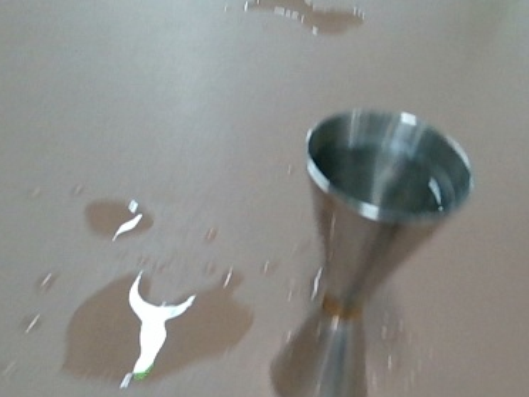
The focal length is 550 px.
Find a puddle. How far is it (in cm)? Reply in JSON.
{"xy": [125, 339], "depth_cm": 23.6}
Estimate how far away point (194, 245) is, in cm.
28.0
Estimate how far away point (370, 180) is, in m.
0.181
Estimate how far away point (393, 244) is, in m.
0.171
